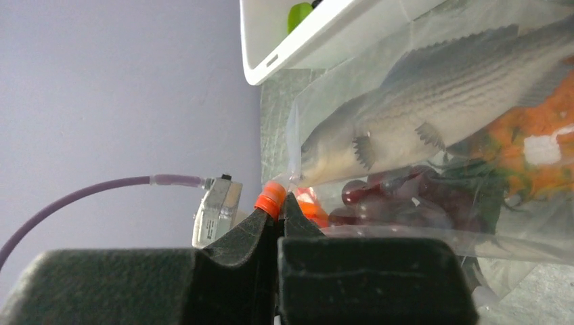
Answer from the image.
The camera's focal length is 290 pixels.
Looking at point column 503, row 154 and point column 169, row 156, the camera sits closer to point column 503, row 154.
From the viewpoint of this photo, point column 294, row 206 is 5 inches away.
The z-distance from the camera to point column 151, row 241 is 29 inches.
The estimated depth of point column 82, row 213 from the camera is 26 inches.
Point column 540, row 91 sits 9 inches from the camera.
